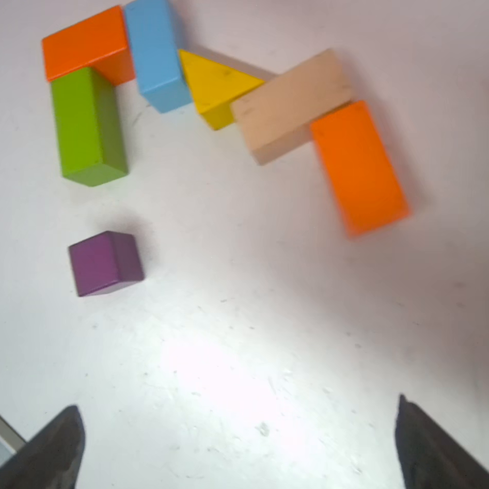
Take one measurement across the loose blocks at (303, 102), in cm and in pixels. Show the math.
True size: about 6.3 cm
Endpoints: (242, 135), (351, 77)
Size in the image = sqrt((351 - 242)^2 + (135 - 77)^2) = 123 px
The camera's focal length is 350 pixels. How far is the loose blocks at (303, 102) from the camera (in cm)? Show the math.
Distance from the camera = focal length * true size / size in the image = 350 * 6.3 / 123 = 17.9 cm
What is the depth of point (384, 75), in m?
0.205
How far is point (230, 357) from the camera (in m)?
0.209
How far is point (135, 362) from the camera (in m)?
0.223
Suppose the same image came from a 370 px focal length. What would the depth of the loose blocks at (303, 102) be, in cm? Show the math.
Distance from the camera = focal length * true size / size in the image = 370 * 6.3 / 123 = 19.0 cm
